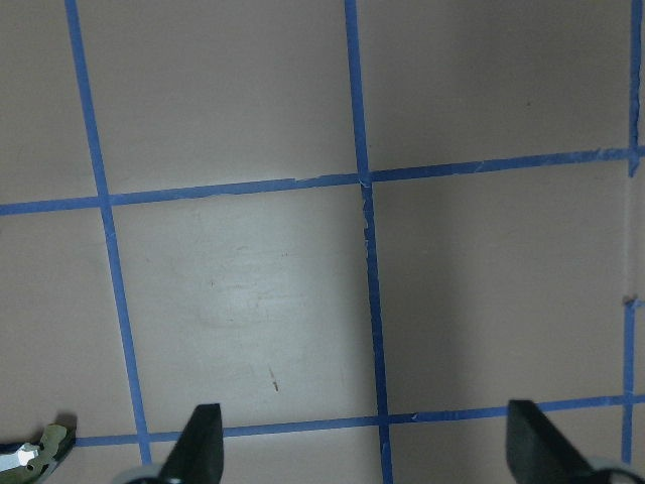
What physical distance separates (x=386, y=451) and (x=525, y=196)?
0.926ft

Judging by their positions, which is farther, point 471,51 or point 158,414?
point 158,414

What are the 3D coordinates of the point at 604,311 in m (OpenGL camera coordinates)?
(0.264, -0.064, -0.442)

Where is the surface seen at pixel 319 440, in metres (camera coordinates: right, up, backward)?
(-0.005, -0.196, -0.467)

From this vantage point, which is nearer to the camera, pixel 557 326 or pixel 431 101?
pixel 431 101

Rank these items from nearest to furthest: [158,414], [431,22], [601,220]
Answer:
[431,22], [601,220], [158,414]

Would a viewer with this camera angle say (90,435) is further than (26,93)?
Yes

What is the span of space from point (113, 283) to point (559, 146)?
1.406 feet

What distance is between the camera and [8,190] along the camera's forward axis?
0.426 metres

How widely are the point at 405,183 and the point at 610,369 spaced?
10.68 inches

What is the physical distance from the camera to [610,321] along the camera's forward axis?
1.456ft

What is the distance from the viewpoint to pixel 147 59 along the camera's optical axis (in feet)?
1.333

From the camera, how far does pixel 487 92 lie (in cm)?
41.0

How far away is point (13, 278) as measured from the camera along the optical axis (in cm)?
44.0

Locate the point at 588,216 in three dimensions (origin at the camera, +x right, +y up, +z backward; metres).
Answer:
(0.241, 0.025, -0.427)

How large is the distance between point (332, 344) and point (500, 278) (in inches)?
6.71

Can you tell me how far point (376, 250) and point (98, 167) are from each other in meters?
0.264

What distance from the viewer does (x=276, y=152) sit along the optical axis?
1.377 feet

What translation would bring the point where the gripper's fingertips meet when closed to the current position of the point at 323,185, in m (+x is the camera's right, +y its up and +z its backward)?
(-0.014, 0.111, -0.264)

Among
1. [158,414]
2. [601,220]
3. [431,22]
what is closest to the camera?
[431,22]

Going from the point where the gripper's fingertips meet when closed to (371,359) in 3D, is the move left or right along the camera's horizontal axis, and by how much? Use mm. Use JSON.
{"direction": "right", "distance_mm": 32}

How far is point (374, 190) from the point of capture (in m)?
0.425

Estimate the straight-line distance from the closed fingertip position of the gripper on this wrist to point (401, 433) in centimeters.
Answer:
33.8

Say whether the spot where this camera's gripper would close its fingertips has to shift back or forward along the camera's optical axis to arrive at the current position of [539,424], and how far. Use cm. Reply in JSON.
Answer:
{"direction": "back", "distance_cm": 3.4}

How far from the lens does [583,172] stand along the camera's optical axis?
0.421 m

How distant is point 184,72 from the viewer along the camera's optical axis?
1.339 ft

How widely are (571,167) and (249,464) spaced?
0.420m
